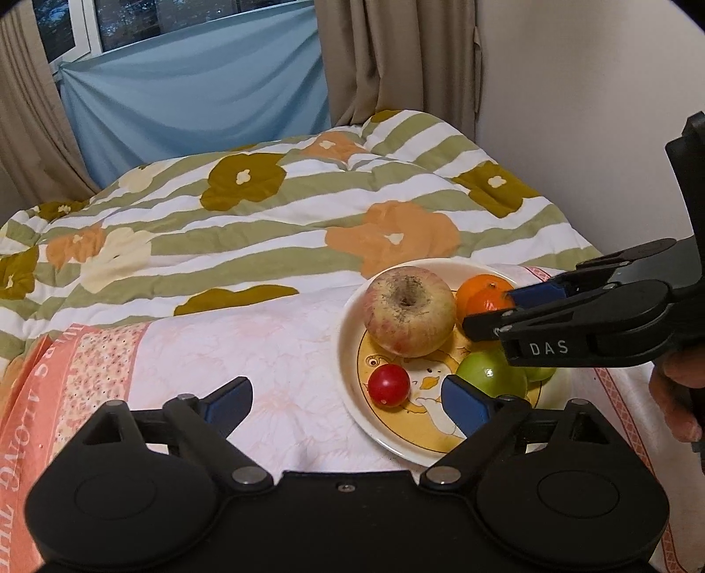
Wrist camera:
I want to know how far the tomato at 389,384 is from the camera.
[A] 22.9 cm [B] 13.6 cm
A
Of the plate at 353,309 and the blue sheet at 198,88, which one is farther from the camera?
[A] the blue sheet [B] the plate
A
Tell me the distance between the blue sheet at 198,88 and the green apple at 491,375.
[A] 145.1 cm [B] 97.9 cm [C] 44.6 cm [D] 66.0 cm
A
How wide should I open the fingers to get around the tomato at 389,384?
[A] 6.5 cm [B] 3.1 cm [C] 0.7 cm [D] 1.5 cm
B
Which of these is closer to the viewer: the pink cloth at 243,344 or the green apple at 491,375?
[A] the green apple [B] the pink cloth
A
